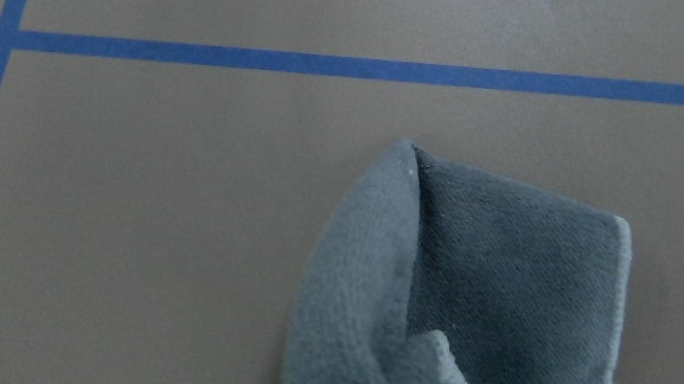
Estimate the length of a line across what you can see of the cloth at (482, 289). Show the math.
Real span ~ 12.7 cm
Endpoints: (307, 268), (623, 307)
Span in the image = sqrt((623 - 307)**2 + (307 - 268)**2) = 318 px
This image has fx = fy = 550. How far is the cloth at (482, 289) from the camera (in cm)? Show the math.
Distance from the camera = focal length * real span / span in the image = 550 * 12.7 / 318 = 22.0 cm
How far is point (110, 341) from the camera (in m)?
0.22
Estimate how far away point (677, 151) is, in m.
0.24
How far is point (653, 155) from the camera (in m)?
0.24
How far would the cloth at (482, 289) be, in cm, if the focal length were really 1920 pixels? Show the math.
Distance from the camera = focal length * real span / span in the image = 1920 * 12.7 / 318 = 76.7 cm
